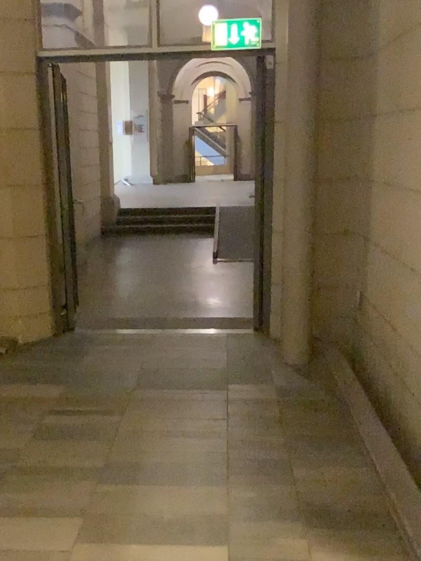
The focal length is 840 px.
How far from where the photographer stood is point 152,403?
483 centimetres

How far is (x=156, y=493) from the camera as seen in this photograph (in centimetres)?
361

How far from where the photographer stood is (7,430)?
437cm

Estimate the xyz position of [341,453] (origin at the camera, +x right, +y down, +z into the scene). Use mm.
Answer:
(643, 856, 4117)

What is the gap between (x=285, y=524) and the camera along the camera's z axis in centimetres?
331

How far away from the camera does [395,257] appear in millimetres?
4755

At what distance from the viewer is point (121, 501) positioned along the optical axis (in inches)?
139

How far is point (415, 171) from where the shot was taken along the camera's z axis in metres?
4.32

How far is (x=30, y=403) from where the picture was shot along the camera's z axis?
4.81 metres

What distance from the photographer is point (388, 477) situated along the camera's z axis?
3744 mm
